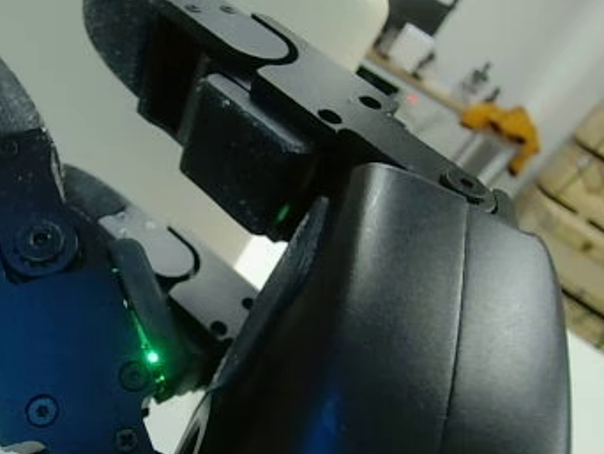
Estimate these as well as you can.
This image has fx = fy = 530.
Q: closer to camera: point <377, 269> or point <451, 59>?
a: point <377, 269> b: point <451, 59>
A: a: point <377, 269>
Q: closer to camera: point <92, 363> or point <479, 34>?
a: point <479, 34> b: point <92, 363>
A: b: point <92, 363>
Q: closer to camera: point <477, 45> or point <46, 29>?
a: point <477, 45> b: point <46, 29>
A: b: point <46, 29>
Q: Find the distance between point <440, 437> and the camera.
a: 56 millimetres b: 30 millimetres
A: a: 56 millimetres
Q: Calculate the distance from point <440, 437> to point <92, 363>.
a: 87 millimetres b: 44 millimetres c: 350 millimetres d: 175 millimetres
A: b: 44 millimetres
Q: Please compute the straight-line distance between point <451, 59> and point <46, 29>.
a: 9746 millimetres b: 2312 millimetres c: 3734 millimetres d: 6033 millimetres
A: c: 3734 millimetres
